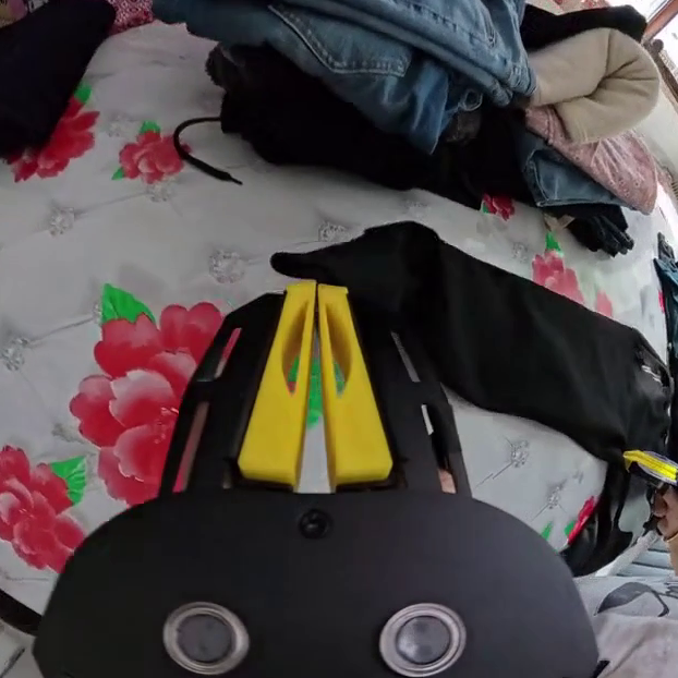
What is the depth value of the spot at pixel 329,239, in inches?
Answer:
10.6 in.
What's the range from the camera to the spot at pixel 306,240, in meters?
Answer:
0.263 m.
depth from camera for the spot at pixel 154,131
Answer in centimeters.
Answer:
22.4 cm.
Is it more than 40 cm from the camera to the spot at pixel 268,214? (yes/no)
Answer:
No.
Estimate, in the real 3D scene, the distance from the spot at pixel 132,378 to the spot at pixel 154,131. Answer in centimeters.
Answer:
24.2 cm.
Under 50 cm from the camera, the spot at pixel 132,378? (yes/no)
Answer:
Yes.
